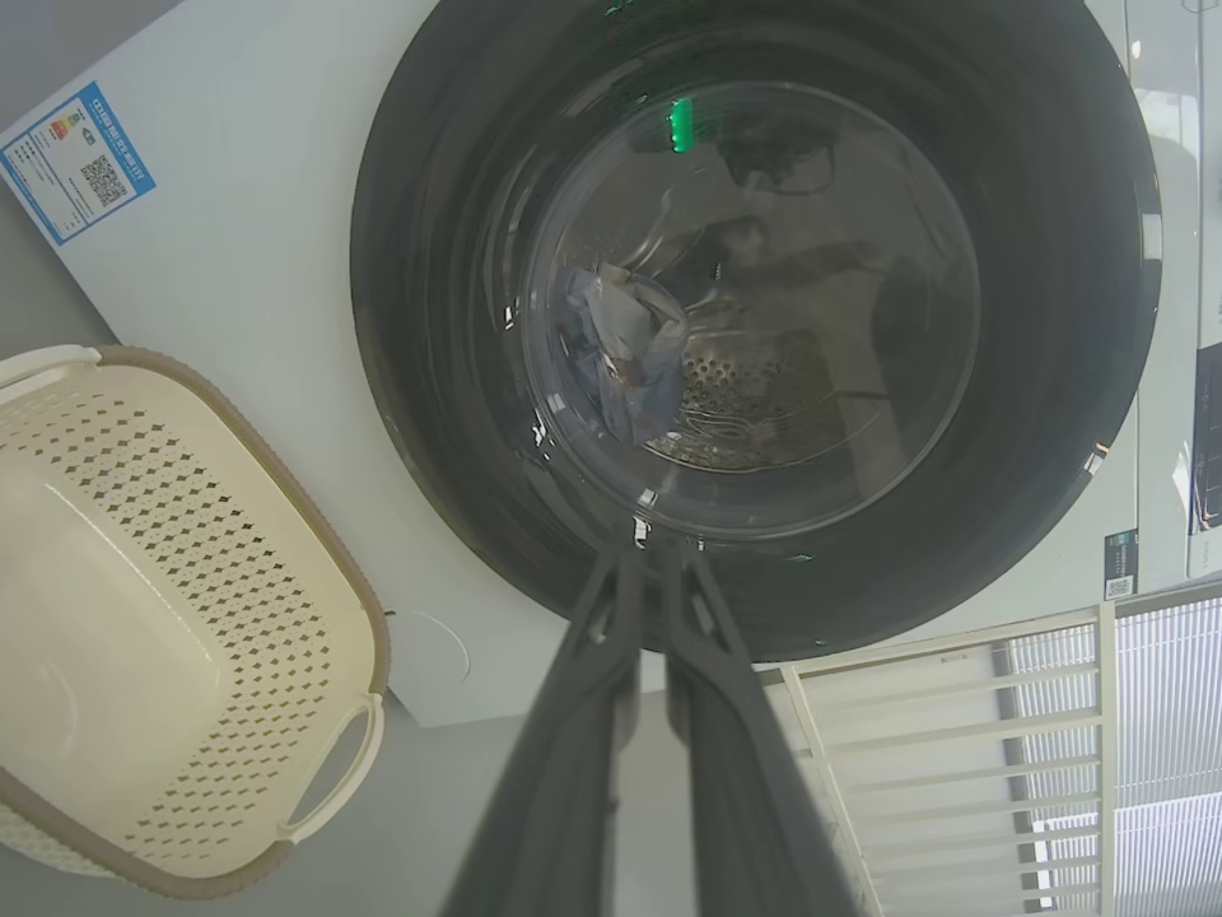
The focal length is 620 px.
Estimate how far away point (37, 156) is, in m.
0.37
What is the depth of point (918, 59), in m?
0.30
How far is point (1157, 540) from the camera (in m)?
0.44
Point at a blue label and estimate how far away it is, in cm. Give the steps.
Pixel: (77, 161)
Opposite edges: (42, 117), (104, 218)
Span in the image = √((104 - 42)² + (218 - 117)²) = 119 px
Real span ≈ 6.7 cm
Distance = focal length · real span / span in the image = 620 · 6.7 / 119 = 34.9 cm
